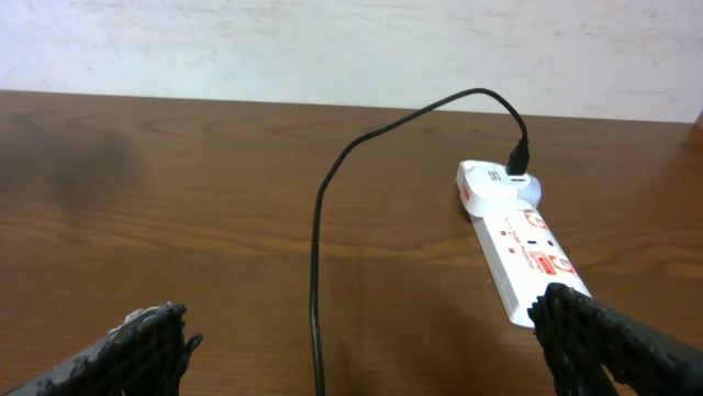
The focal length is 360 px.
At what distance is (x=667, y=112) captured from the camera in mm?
577

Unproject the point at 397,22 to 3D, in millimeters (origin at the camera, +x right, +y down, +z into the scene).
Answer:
(72, -256, 523)

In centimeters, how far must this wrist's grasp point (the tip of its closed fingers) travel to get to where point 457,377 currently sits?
17.8

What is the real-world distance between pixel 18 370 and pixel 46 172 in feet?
0.897

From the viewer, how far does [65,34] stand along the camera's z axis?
1.818 ft

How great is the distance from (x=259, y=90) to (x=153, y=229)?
0.325 meters

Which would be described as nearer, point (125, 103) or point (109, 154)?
point (109, 154)

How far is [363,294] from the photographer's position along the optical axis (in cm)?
28.9

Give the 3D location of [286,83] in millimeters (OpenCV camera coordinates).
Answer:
(-102, -185, 583)

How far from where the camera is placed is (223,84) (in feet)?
1.927

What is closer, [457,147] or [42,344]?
[42,344]

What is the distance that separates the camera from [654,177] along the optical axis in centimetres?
44.5

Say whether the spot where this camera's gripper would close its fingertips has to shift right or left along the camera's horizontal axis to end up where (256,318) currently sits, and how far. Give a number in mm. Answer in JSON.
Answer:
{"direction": "left", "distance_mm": 69}

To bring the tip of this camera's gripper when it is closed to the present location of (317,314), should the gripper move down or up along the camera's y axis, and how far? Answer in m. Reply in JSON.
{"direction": "down", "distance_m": 0.055}

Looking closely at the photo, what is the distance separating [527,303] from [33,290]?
0.382 m

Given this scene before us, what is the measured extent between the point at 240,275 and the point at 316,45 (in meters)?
0.389

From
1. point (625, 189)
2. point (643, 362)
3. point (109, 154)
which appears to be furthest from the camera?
point (109, 154)

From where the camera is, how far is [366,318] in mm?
270

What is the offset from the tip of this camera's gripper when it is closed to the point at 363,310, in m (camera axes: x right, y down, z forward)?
(0.012, 0.054, 0.181)

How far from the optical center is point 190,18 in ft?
1.746

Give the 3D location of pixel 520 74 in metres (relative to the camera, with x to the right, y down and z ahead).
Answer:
(0.269, -0.191, 0.555)

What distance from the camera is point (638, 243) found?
0.346 meters

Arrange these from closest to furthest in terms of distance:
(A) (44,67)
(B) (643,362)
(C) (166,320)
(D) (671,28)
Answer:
(B) (643,362) < (C) (166,320) < (D) (671,28) < (A) (44,67)

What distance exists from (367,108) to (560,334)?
1.762 feet

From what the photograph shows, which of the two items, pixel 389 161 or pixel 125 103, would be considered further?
pixel 125 103

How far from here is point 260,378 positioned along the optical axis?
232mm

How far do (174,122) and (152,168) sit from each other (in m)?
0.131
